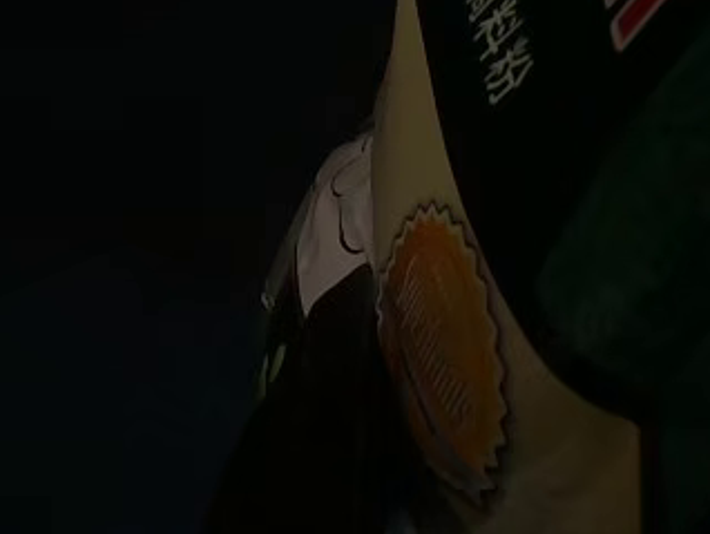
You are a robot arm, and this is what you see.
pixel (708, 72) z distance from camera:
5.9cm.
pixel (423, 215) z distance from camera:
7.8cm.
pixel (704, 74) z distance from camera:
5.9cm.
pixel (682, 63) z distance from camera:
6.1cm.
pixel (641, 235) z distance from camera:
6.5cm.
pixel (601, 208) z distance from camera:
6.8cm.
